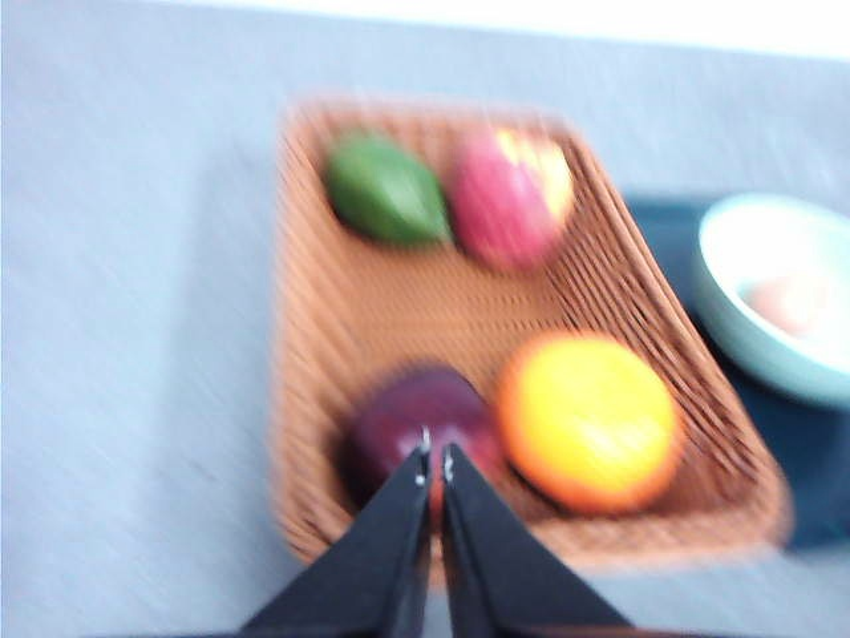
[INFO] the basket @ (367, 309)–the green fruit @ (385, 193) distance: 68 mm
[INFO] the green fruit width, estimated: 55 mm
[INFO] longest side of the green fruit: 87 mm
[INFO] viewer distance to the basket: 347 mm
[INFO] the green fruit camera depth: 348 mm
